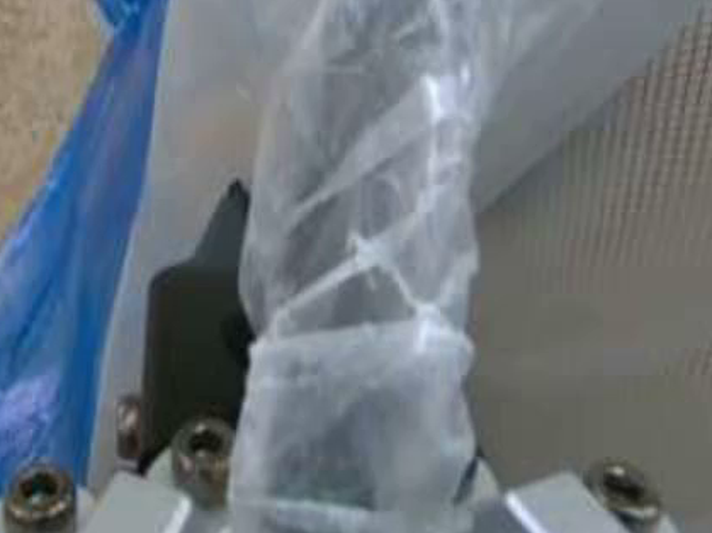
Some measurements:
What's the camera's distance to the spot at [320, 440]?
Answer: ~98 millimeters
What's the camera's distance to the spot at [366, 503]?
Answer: ~98 millimeters
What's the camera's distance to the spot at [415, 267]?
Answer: ~103 millimeters
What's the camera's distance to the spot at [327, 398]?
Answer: ~99 millimeters
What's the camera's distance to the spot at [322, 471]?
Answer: ~98 millimeters
